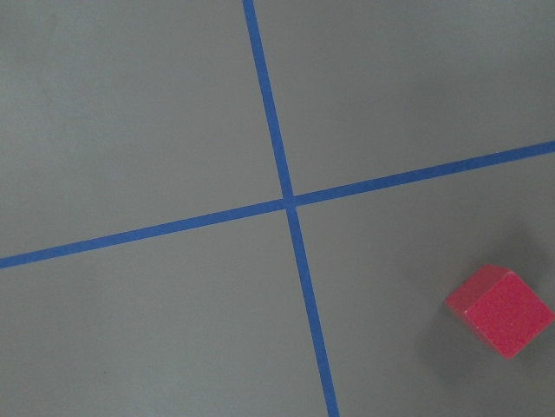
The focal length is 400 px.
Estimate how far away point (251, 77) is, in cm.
37.5
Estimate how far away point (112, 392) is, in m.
0.380
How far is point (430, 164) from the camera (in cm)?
36.0
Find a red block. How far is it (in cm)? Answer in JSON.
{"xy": [494, 301], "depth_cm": 30.5}
